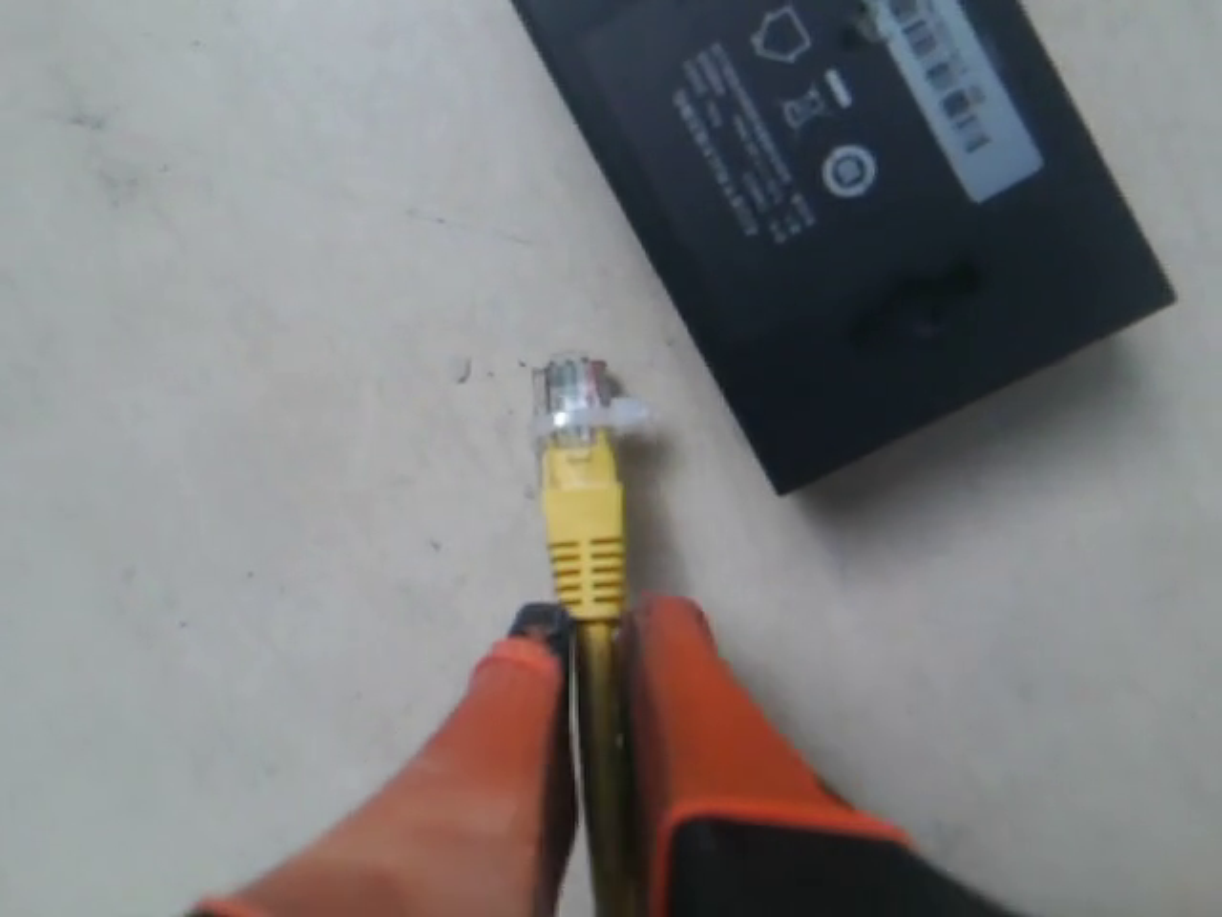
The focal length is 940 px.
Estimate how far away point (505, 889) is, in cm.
6.2
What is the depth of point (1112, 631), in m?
0.137
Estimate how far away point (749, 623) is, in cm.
14.5
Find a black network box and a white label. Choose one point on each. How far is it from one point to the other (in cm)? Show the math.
Black network box: pixel (871, 199), depth ≈ 11.3 cm
White label: pixel (986, 142), depth ≈ 11.1 cm
Offset across the image ≈ 1.4 cm
Depth offset = 11.3 − 11.1 = 0.2 cm
Distance = √(offset across the image² + depth offset²) = √(1.4² + 0.2²) = 1.4 cm
